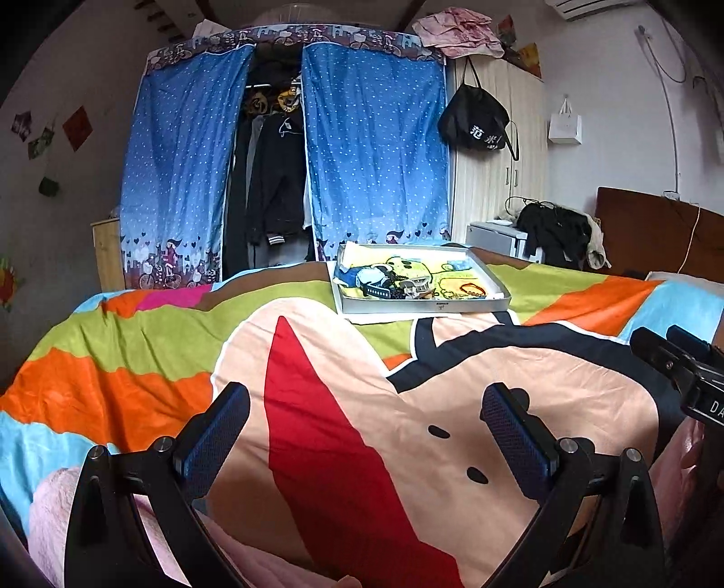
1. Say the depth of the shallow silver tray. Round it. Answer in a sentence.
The shallow silver tray lies at roughly 49 centimetres from the camera.
2. camera to the spot at pixel (254, 363) distance pls
Round it. Answer in a sentence.
The estimated depth of the spot at pixel (254, 363) from the camera is 38 centimetres.
3. The wooden wardrobe at pixel (488, 187) and the spot at pixel (424, 350): distance? Round it. Answer in a sentence.
The direct distance between the wooden wardrobe at pixel (488, 187) and the spot at pixel (424, 350) works out to 120 centimetres.
4. Where in the image do you see the bright cartoon bedspread, and how far from the camera (in centimeters)?
(135, 357), 37 centimetres
5. Locate the blue curtain wardrobe with one point.
(289, 153)
6. How far away from the viewer does the spot at pixel (267, 187) sit? Round it. Answer in a sentence.
Along the camera's viewing axis, the spot at pixel (267, 187) is 107 centimetres out.
